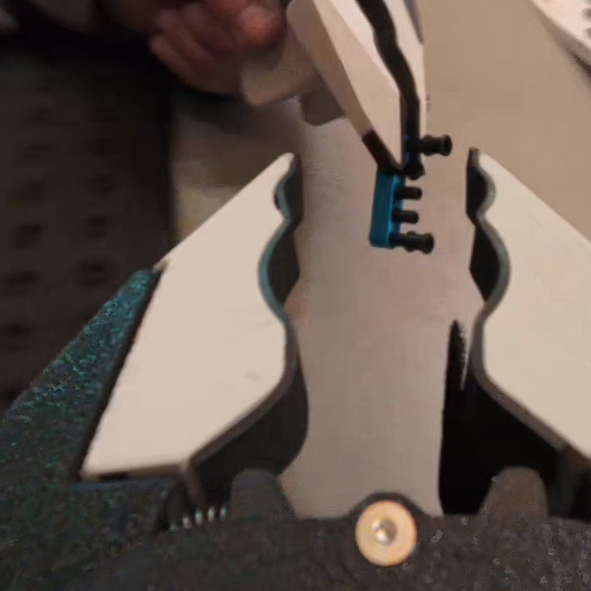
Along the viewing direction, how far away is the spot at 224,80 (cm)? 24.2 centimetres.
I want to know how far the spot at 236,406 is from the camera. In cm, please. 7.5 centimetres.
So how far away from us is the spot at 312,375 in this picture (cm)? 21.3 centimetres.
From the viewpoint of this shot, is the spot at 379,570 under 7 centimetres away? Yes.
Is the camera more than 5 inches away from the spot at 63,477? No.
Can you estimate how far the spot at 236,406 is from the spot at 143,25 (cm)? 23.8 centimetres.
